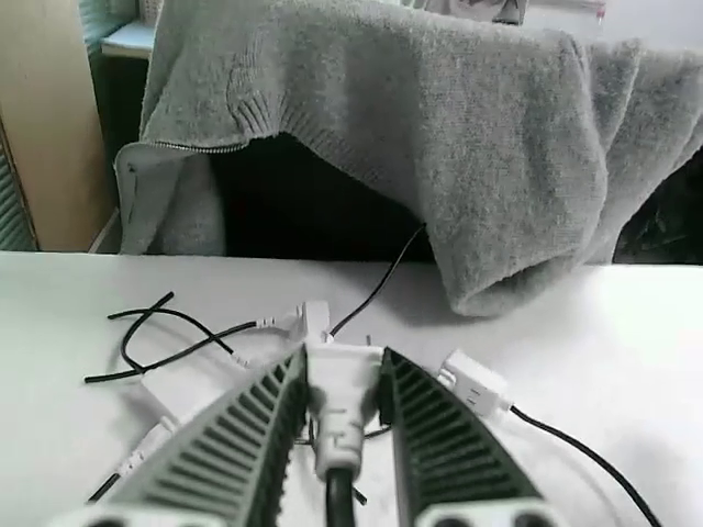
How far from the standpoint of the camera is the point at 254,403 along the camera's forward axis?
0.101m

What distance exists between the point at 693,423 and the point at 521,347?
130 millimetres

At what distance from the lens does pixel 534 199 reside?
0.364 meters

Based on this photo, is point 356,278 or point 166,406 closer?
point 166,406

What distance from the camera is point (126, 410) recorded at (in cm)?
30.3

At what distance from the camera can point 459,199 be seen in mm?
370

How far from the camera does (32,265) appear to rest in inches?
15.32

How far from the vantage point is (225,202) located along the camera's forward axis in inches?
18.46

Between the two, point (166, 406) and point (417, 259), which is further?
point (417, 259)

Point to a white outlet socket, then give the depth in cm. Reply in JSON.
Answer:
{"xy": [478, 382], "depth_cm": 33.6}

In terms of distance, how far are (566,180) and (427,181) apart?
0.098 meters

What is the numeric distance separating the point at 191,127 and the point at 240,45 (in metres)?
0.069

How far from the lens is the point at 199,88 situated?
1.154ft

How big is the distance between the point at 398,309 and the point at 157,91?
0.248 m

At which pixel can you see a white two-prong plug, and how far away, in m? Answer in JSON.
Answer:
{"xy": [335, 412], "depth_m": 0.112}

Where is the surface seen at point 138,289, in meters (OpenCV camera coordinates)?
(-0.157, 0.023, 0.383)

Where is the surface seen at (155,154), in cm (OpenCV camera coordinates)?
(-15.2, -8.5, 40.5)

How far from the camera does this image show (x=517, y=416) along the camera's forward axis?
1.109 feet
